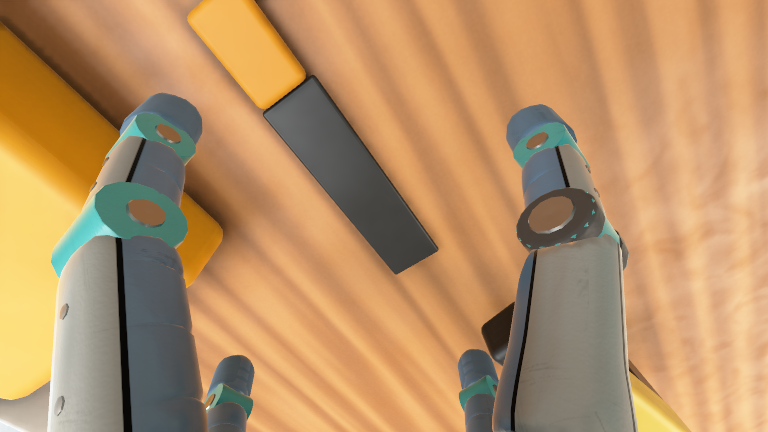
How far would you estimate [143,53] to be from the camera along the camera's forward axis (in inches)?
6.37

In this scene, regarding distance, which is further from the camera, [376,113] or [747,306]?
[747,306]

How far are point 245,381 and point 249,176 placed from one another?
109mm

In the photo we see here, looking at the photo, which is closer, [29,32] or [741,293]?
[29,32]

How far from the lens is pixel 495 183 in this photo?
20.5cm

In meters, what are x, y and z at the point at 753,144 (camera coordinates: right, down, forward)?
(0.224, -0.043, 0.204)

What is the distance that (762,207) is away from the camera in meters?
0.226

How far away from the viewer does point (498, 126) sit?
18.9 cm

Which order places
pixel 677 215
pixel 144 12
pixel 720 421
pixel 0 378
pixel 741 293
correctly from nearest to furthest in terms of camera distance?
pixel 144 12 → pixel 0 378 → pixel 677 215 → pixel 741 293 → pixel 720 421

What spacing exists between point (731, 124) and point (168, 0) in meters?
0.307

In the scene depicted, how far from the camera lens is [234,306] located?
0.237 m

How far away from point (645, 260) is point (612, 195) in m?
0.067

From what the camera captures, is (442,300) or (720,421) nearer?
(442,300)

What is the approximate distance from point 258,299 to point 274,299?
1.1cm

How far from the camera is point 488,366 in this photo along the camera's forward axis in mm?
140

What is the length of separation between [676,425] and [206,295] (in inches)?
12.37

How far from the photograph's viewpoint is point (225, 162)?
0.189 m

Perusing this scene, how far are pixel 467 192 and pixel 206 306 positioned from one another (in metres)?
0.194

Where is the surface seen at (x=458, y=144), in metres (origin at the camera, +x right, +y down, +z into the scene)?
(0.043, -0.041, 0.192)

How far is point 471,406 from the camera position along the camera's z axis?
0.123m

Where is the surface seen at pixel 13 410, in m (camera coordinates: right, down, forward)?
(-0.221, 0.116, 0.201)

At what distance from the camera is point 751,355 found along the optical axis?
0.299 meters

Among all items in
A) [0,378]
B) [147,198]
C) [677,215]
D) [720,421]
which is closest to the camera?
[147,198]
